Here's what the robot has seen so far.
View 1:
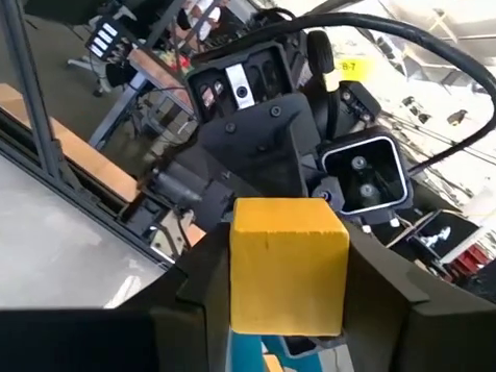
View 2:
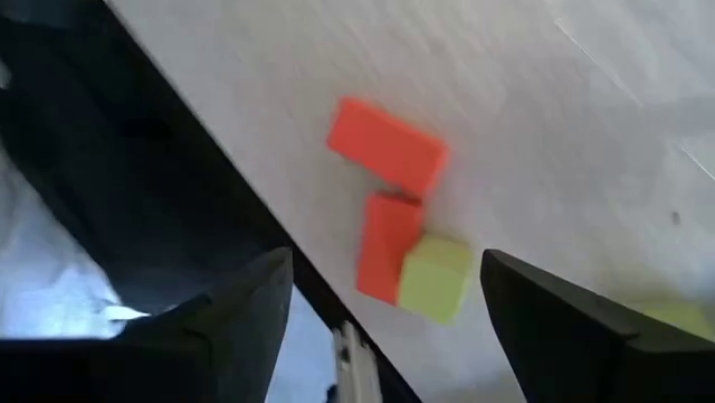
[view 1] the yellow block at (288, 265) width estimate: 0.03 m
